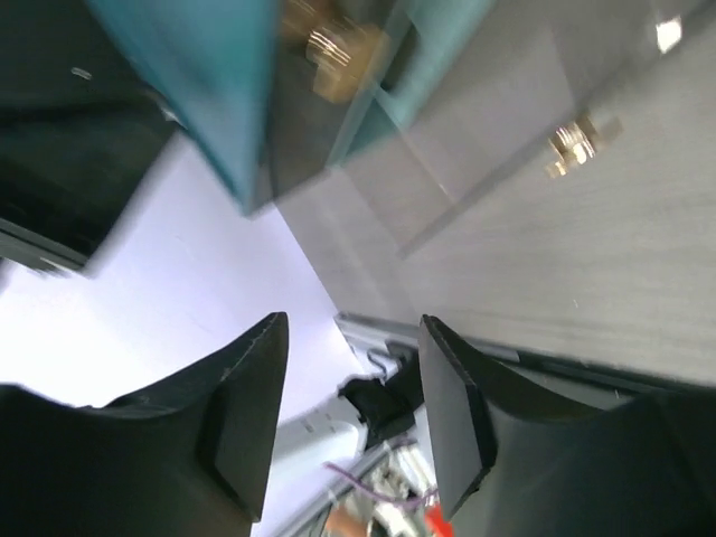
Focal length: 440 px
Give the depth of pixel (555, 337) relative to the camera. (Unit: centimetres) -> 37.6
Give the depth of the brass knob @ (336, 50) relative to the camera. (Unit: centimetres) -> 19.8
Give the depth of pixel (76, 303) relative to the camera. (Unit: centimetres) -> 70.0
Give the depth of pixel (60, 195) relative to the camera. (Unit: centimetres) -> 20.1
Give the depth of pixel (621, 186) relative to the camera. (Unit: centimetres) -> 25.0
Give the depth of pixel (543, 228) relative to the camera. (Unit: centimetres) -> 31.7
